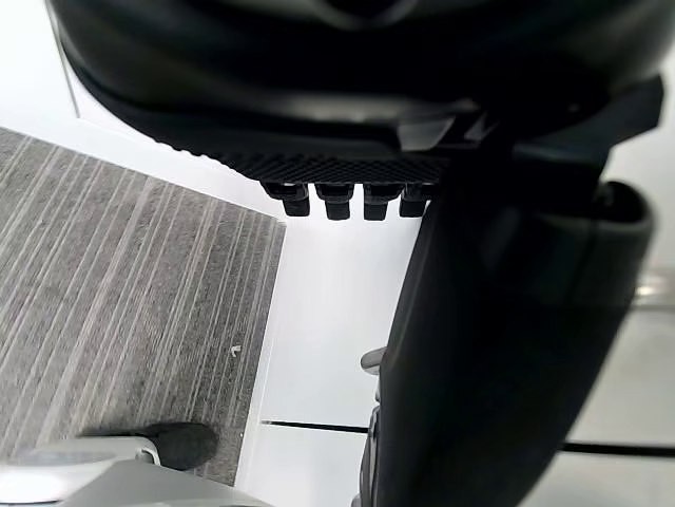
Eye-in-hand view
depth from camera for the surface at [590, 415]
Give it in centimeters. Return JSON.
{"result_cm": 17.7}
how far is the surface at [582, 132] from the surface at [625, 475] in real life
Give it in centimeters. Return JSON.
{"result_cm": 16.7}
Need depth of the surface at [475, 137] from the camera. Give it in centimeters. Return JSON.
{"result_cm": 5.0}
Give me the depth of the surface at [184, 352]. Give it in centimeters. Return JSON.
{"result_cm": 55.0}
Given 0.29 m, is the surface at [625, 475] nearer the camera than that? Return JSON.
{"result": true}
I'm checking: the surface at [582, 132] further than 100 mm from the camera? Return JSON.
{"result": false}
